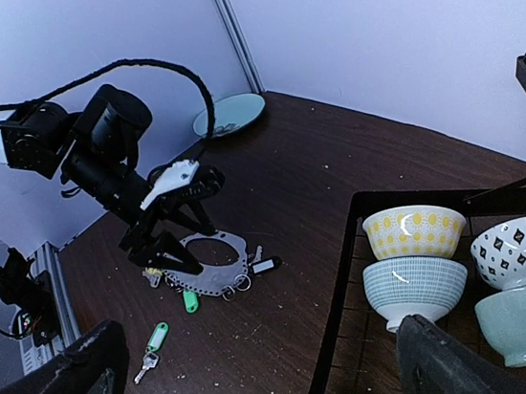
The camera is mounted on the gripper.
- How far the fingers are from the green-tagged key at [162, 328] (cm)?
- Approximately 40.2 cm
- Need the vertical delta between the gripper's pointing axis and the black dish rack tray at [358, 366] in end-effector coordinates. (in cm)
- Down by 23.2 cm
- Where does the black dish rack tray sit laterally compared with the fingertips (cm)?
- Right by 10.9 cm
